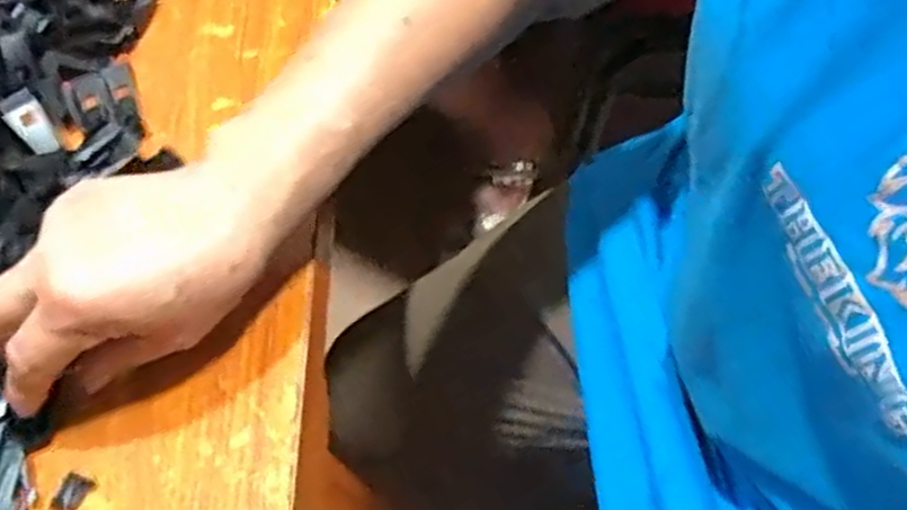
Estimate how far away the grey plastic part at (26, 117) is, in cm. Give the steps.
Edges: (11, 94), (49, 153)
Physical span ≈ 3.9 cm
Span in the image = √((49 − 11)² + (153 − 94)²) = 70 px
Focal length ≈ 840 px
Distance = focal length × physical span / span in the image = 840 × 3.9 / 70 = 46.8 cm
